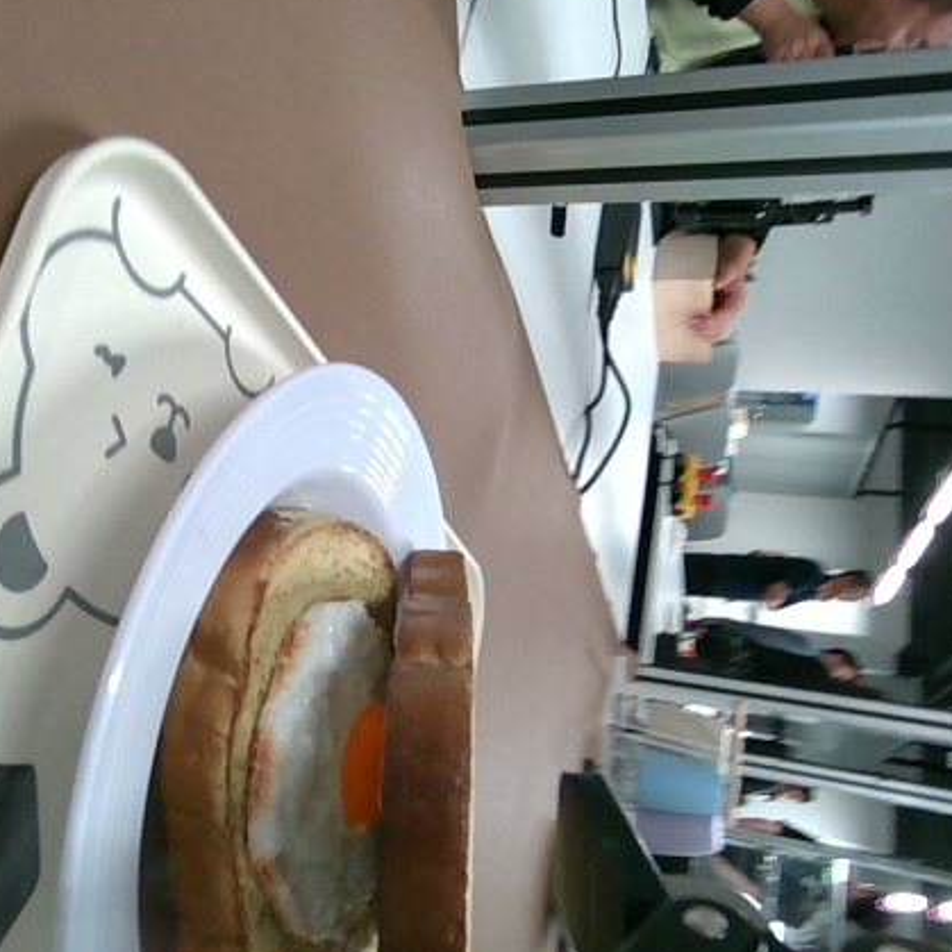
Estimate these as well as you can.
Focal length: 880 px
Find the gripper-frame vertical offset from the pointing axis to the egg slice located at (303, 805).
2.1 cm down

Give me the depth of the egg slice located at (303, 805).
approx. 21.6 cm

